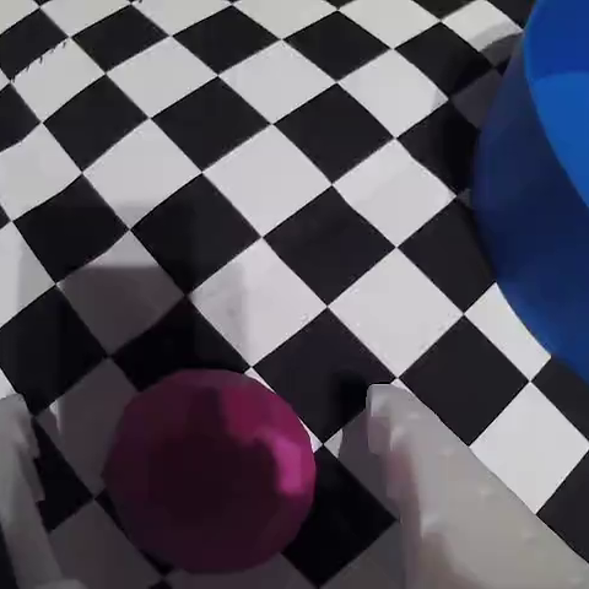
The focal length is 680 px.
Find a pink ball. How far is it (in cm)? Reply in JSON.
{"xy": [210, 469], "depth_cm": 9.0}
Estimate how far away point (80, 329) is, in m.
0.128
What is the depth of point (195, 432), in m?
0.092
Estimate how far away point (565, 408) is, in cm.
12.9
